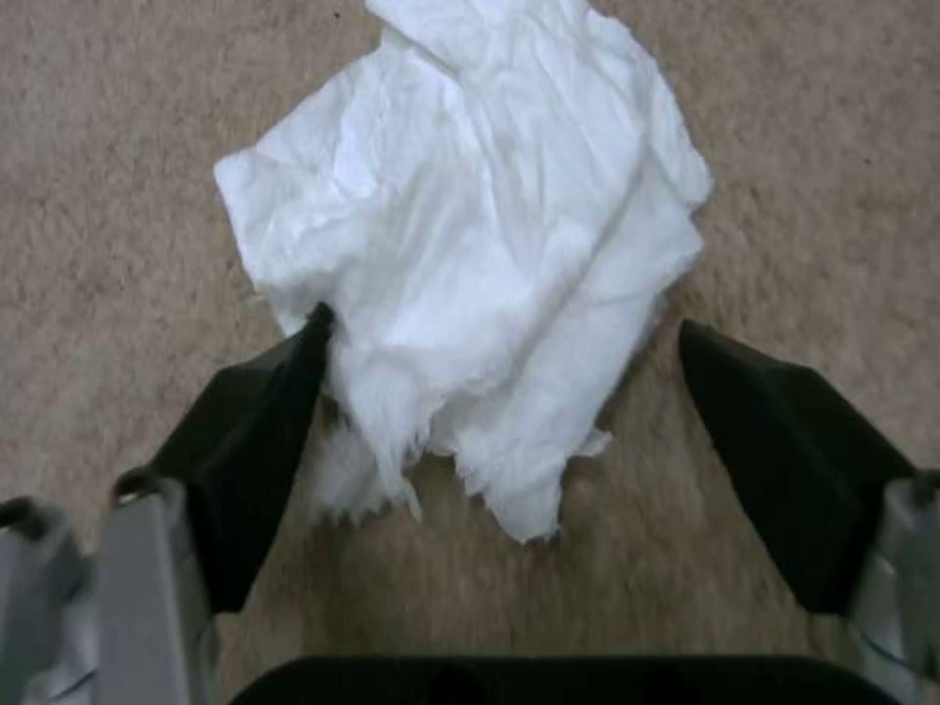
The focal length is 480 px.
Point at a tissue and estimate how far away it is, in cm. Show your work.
Pixel: (470, 263)
Endpoints: (277, 323), (709, 193)
Span in pixels = √((709 − 277)² + (323 − 193)²) = 451 px
True span ≈ 12.1 cm
Depth = focal length × true span ÷ span in pixels = 480 × 12.1 ÷ 451 = 12.9 cm
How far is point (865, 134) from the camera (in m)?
0.140
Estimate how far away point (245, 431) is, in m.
0.086
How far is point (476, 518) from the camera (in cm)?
12.6
